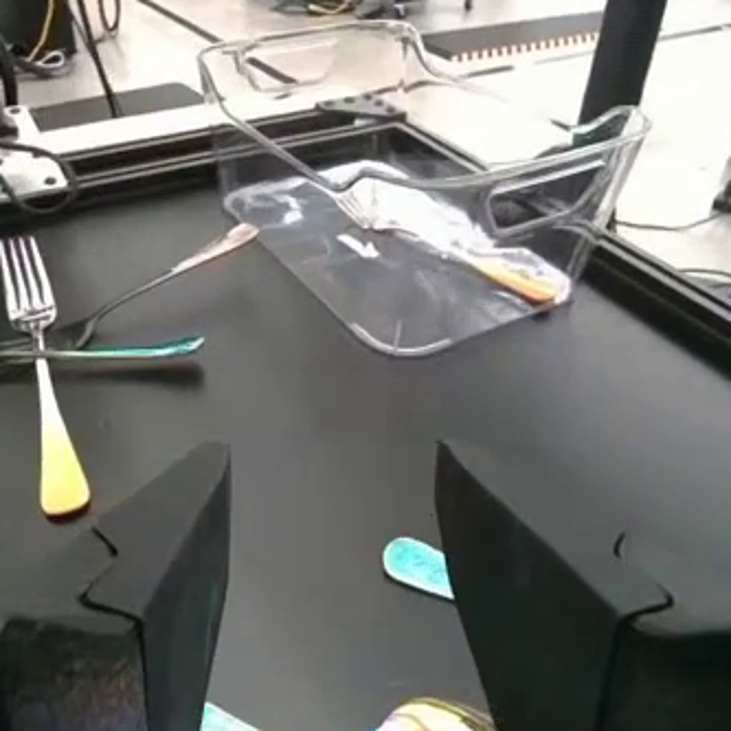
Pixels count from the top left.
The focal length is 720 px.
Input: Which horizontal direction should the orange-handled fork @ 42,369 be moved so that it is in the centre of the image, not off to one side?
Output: right
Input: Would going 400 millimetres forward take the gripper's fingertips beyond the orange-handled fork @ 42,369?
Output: yes
